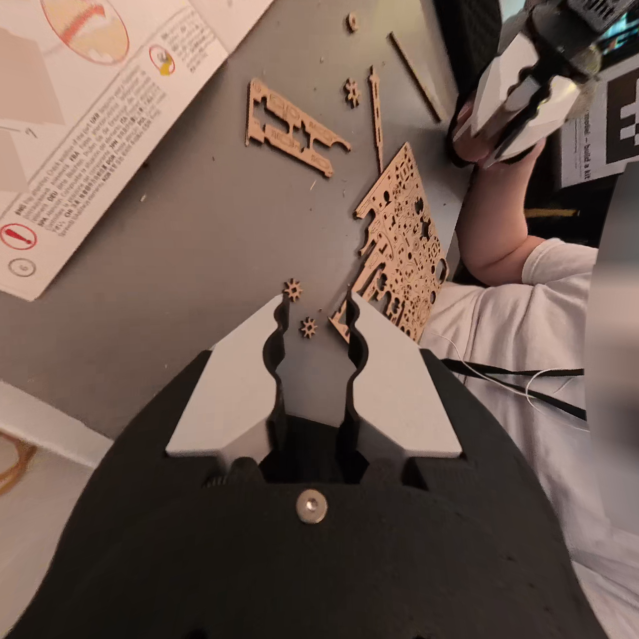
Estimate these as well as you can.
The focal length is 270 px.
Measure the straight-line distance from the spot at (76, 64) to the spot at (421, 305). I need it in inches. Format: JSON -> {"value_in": 11.7}
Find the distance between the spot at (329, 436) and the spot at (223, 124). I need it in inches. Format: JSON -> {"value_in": 8.2}
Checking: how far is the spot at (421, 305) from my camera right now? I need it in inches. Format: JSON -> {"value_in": 11.9}
